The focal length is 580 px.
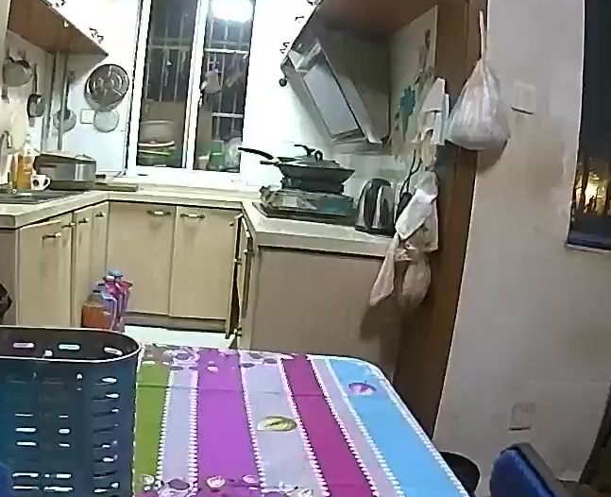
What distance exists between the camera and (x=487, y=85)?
1563 mm

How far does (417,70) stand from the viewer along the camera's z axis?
83.85 inches

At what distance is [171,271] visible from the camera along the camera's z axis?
333.5 cm

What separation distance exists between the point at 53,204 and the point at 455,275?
5.204ft

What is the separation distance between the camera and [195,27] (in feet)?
12.124

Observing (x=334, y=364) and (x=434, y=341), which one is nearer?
(x=334, y=364)

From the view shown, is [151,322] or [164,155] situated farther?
[164,155]

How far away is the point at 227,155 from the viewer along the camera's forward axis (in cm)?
389.1

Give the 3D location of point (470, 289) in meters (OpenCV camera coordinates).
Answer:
(0.493, 0.116, 1.679)

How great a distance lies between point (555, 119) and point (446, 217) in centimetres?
47.9

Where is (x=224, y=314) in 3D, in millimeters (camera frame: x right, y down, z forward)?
(-480, 388, 3407)

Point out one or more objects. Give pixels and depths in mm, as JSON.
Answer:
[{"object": "holder", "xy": [44, 416], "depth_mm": 385}]

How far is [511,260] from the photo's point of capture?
1.692 m

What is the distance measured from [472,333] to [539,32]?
95.4 cm

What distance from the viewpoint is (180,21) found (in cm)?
366.4

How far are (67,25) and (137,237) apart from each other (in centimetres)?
128.7

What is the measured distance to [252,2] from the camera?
3.723m
